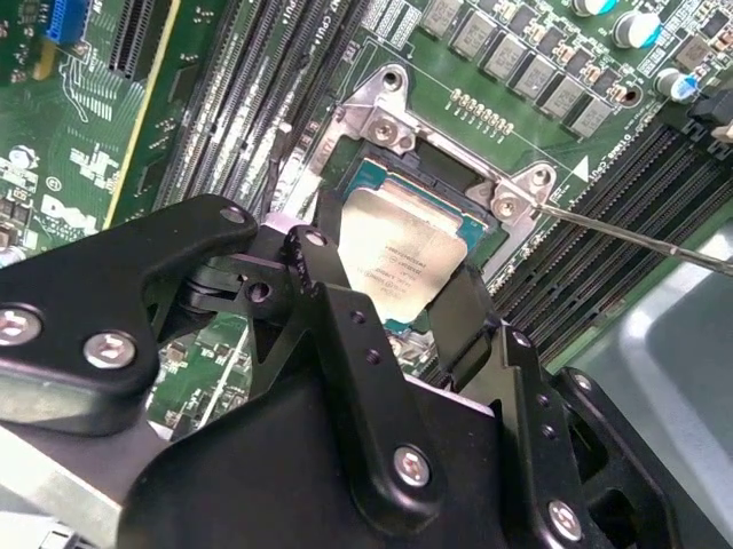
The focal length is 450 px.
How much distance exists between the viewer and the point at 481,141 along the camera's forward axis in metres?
0.141

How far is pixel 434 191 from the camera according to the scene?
14.3cm

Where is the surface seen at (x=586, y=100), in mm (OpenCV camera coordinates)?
(63, -49, 128)

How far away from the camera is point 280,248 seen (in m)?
0.114

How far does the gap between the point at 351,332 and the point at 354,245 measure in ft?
0.221

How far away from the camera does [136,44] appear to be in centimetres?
12.3

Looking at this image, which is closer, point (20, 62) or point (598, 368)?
point (20, 62)

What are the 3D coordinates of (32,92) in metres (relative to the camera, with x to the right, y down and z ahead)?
(-0.104, -0.056, 0.140)

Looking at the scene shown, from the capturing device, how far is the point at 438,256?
146 millimetres

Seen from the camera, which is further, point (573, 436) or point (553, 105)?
point (553, 105)

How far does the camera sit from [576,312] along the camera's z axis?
0.170 m

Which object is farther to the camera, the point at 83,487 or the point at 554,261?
the point at 554,261

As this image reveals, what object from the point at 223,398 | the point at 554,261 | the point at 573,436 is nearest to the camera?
the point at 573,436

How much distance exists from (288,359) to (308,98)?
83 mm

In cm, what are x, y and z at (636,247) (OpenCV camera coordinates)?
(9.4, -0.8, 15.5)

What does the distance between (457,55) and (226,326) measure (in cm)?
13.2

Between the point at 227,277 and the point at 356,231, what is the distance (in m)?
0.051

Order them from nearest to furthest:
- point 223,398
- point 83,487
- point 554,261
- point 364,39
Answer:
point 83,487 < point 364,39 < point 554,261 < point 223,398

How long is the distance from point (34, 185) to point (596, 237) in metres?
0.194

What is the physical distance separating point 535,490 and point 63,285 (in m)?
0.077

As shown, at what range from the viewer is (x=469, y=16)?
0.119m

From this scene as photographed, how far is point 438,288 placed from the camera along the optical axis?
0.153 m

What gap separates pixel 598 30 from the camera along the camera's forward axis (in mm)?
123
